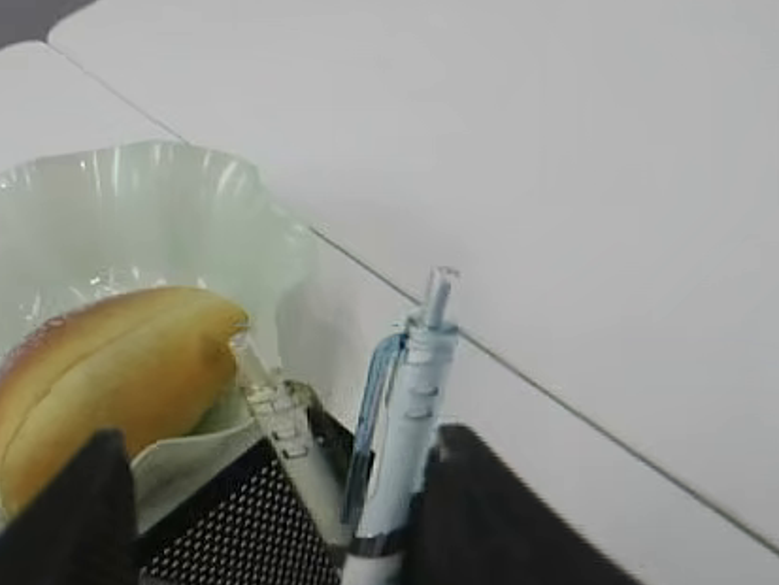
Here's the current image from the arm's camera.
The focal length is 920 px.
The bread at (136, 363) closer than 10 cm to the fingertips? no
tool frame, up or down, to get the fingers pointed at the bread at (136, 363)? down
